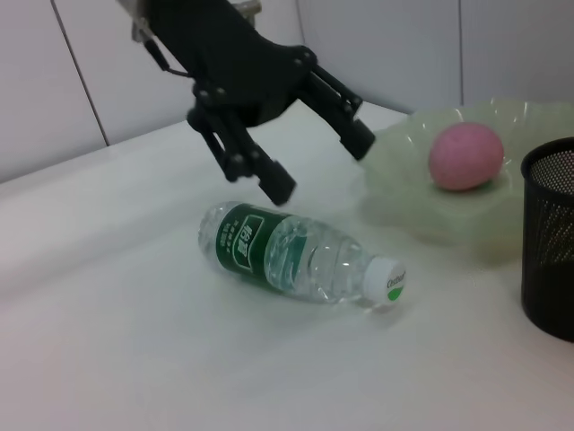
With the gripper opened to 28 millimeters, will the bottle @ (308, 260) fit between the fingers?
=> nope
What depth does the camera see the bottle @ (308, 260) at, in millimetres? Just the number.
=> 390
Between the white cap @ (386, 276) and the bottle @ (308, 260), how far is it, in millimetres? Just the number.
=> 59
